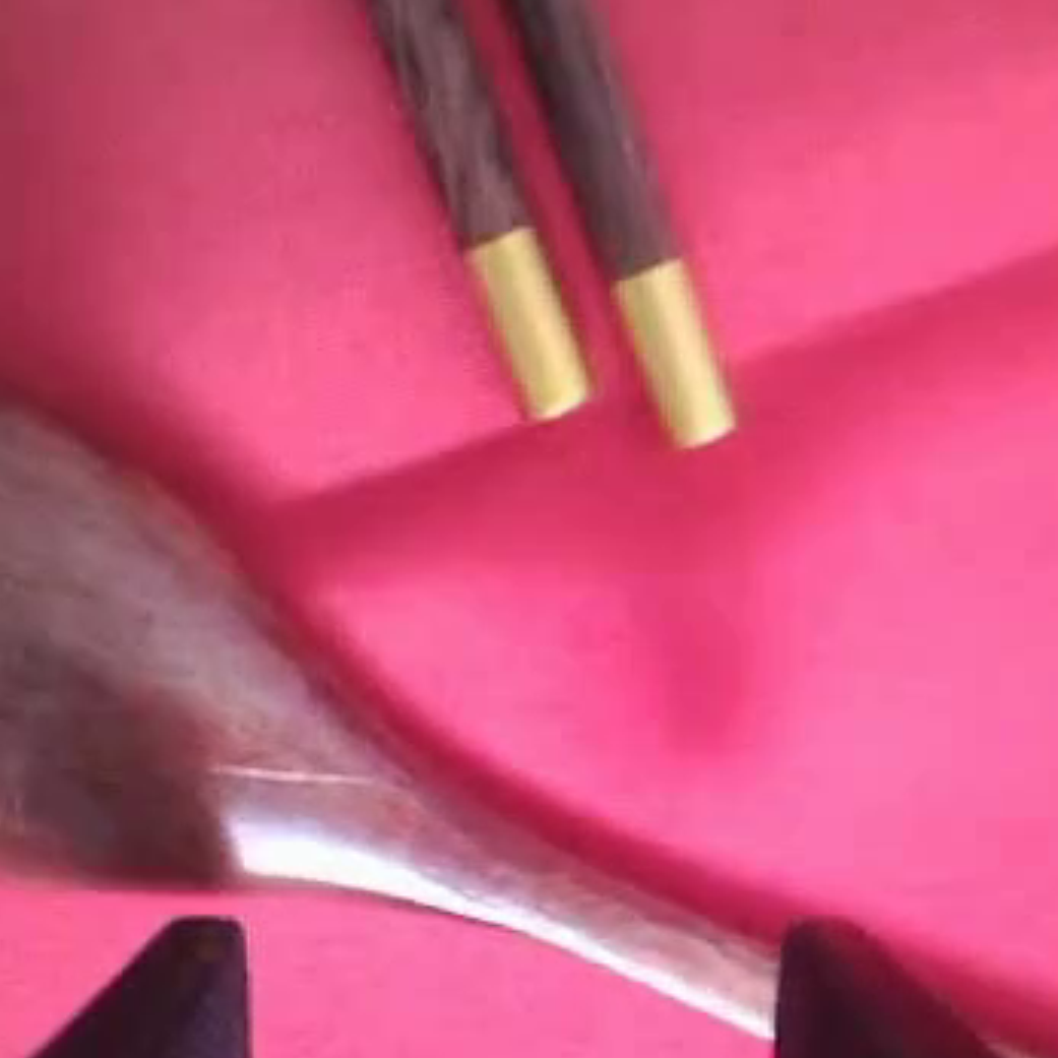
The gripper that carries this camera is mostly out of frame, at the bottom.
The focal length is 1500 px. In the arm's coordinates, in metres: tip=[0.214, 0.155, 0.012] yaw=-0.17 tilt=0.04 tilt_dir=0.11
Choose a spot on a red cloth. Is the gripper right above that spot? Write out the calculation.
Red cloth: pixel (1050, 654)
Where the gripper would land: (512, 912)
Gap right in the image ≈ 0.050 m
Gap up in the image ≈ 0.023 m
Image right, in the arm's axes = (cos(yaw), sin(yaw)) = (cos(-0.17), sin(-0.17)) = (0.986, -0.169)
Image up, in the arm's axes = (-sin(yaw), cos(yaw)) = (0.169, 0.986)
Move = gap right × image right + gap up × image up = 0.050 × (0.986, -0.169) + 0.023 × (0.169, 0.986) = (0.053, 0.014) m
Target = tip + move = (0.214, 0.155) + (0.053, 0.014) = (0.267, 0.169) m
Distance to move = √(0.053² + 0.014²) = 0.055 m
Lined up (within 0.02 m)? 0.055 ≥ 0.02, so no
